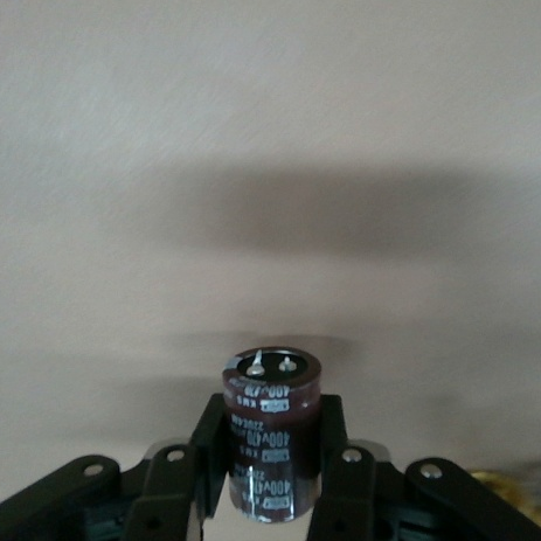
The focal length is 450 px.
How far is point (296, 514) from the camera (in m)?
0.137
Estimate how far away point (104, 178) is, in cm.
15.8
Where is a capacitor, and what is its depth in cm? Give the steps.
Pixel: (271, 382)
Edge pixels: (230, 434), (318, 434)
Size in pixels = 318 - 230 = 88 px
Physical size ≈ 2.7 cm
Depth = focal length · physical size / size in pixels = 450 · 2.7 / 88 = 13.8 cm
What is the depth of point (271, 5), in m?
0.148
